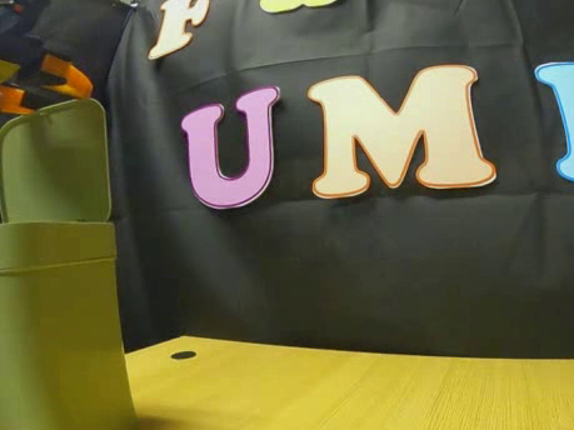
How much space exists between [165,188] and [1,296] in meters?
0.79

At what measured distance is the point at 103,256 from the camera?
40.2 centimetres

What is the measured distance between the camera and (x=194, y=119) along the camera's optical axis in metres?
1.02

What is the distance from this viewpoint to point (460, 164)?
0.69 metres

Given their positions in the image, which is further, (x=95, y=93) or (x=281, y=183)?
(x=95, y=93)

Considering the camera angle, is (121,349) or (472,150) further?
(472,150)

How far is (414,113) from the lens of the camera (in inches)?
29.18

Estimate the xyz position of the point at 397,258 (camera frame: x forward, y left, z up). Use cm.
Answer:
(73.7, -20.2, -8.5)

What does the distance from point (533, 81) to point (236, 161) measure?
64.6 centimetres

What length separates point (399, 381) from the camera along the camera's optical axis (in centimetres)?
54.4

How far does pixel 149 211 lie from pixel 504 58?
3.075ft

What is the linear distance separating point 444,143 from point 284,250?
15.89 inches

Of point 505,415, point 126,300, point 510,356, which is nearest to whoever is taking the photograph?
point 505,415

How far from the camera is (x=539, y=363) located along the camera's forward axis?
0.56 metres

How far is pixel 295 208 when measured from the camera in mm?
852

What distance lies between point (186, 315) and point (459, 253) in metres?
0.69

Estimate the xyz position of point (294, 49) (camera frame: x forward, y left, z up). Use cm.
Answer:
(89.4, -0.6, 44.7)

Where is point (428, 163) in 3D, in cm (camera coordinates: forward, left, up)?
(72.1, -25.1, 11.9)

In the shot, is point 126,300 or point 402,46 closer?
point 402,46

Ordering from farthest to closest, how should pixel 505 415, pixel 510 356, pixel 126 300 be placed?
pixel 126 300 → pixel 510 356 → pixel 505 415

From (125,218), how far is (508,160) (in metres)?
0.98

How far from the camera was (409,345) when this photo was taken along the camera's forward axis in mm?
711

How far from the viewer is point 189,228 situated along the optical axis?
100.6 cm
